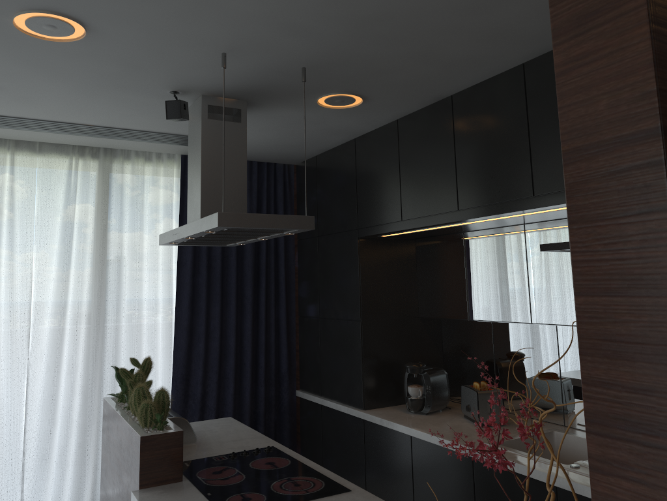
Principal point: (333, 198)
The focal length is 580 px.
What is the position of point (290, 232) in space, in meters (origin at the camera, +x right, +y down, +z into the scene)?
(-0.20, 0.15, 2.66)

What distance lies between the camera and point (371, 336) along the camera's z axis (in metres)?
3.78

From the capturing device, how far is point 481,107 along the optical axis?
2885 mm

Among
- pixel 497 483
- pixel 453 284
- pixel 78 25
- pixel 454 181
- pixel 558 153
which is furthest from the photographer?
pixel 453 284

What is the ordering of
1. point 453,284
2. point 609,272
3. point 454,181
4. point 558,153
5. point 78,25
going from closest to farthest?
point 609,272 < point 78,25 < point 558,153 < point 454,181 < point 453,284

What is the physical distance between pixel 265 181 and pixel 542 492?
2.95m

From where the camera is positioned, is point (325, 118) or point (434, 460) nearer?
point (434, 460)

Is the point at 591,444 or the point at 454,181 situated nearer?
the point at 591,444

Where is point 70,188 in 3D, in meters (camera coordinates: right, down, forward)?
(-1.80, -0.07, 3.94)

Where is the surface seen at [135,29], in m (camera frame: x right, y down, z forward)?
(-0.77, -0.66, 2.23)

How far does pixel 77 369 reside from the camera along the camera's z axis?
3.86 metres

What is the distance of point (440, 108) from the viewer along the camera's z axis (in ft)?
10.4

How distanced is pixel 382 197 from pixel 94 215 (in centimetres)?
205

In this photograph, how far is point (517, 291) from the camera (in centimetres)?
324

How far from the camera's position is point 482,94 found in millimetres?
2880

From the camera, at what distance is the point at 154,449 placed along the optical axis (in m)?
2.37

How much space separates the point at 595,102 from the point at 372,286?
3328 mm

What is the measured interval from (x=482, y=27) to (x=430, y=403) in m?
2.27

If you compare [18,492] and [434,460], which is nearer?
[434,460]

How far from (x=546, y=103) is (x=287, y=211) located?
2.61 metres

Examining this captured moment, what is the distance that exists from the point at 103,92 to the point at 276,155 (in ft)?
5.49

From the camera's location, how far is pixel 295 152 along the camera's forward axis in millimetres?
4352

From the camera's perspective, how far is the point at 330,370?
4070 mm
